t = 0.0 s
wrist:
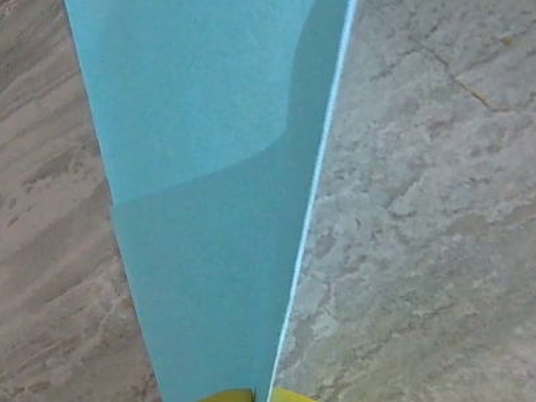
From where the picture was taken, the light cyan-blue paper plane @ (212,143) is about 11cm away.
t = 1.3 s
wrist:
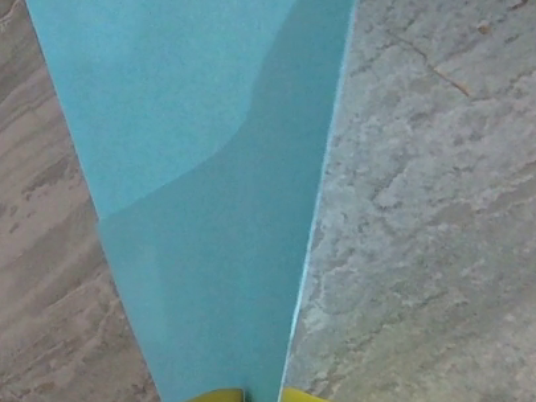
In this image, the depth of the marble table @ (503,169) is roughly 10cm.
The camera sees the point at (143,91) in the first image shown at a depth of 11cm.
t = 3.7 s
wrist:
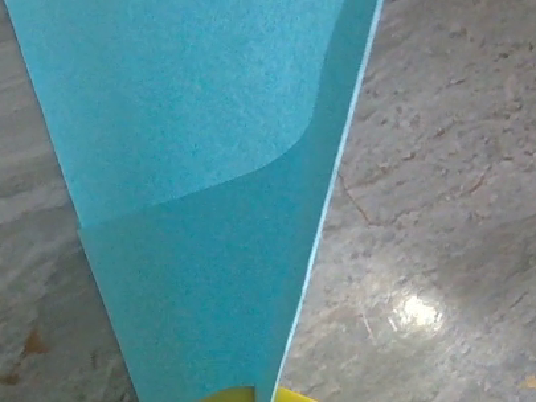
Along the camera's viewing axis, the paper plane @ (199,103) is 11cm out.
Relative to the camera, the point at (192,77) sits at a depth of 11cm.
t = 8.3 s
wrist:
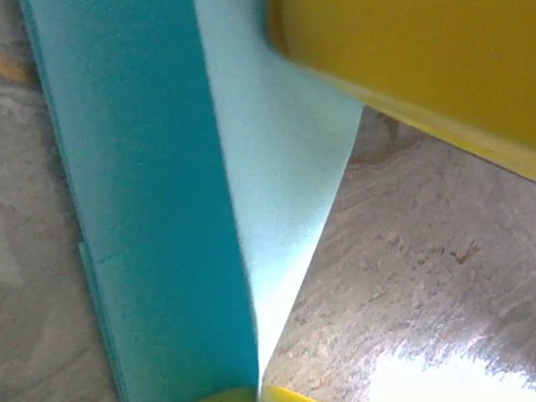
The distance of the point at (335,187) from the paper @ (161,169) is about 4cm.
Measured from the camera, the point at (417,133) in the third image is 13cm away.
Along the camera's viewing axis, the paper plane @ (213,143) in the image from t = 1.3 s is 11cm out.
